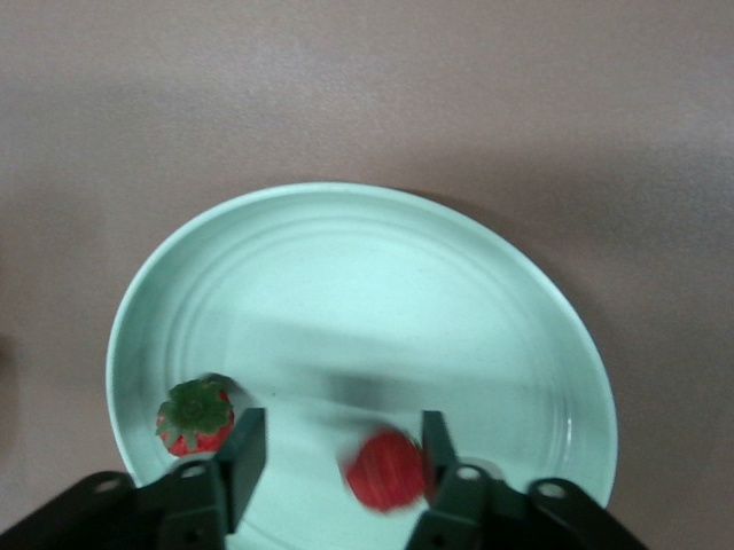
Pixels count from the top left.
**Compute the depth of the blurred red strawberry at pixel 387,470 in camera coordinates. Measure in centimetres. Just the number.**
17.7

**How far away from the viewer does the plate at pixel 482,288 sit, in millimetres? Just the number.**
163

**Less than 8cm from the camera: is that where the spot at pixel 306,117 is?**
nope

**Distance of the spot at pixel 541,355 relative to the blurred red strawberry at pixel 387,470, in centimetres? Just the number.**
7.5

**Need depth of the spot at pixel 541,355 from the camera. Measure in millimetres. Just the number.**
163

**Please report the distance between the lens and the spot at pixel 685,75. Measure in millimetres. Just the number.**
139

